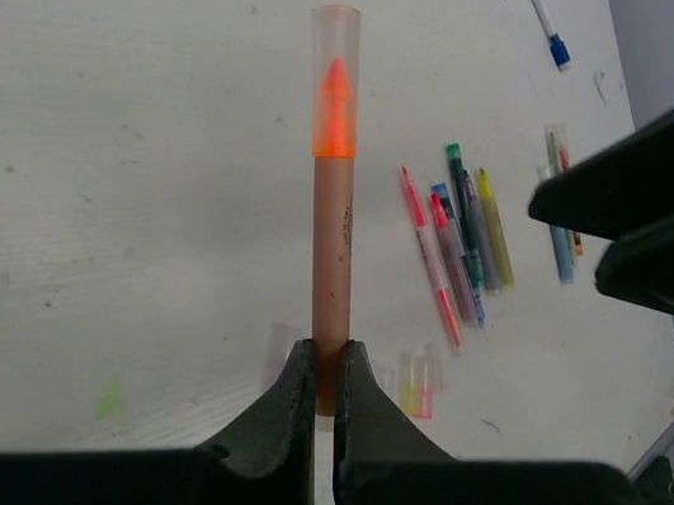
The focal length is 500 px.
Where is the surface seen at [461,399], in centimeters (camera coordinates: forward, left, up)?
(36.2, -9.3, -10.9)

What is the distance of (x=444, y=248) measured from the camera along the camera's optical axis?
36.8cm

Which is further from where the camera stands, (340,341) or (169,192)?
(169,192)

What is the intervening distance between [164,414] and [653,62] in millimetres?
760

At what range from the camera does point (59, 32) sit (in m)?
0.231

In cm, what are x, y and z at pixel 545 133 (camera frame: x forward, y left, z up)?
(49.6, -21.3, 12.1)

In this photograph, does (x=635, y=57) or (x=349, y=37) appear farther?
(x=635, y=57)

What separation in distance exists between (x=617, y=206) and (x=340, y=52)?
0.114 meters

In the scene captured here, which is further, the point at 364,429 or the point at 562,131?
the point at 562,131

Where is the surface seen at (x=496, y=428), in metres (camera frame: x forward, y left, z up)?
(0.383, -0.127, -0.140)

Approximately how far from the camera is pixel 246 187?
0.278 meters

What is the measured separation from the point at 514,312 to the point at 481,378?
0.242 ft

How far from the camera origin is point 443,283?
0.361m

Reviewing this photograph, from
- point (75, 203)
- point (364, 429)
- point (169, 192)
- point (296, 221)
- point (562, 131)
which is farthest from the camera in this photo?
point (562, 131)

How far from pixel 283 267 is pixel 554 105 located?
0.388 meters

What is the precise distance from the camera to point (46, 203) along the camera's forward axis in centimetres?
21.8

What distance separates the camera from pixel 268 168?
0.948 feet

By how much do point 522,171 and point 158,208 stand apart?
1.121 feet

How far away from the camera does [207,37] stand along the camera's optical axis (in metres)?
0.277

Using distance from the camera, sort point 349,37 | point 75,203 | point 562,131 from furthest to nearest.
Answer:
point 562,131 → point 75,203 → point 349,37

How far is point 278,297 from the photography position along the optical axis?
0.280 metres

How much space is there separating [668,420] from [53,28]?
28.70 inches

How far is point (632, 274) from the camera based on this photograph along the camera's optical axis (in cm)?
11.7
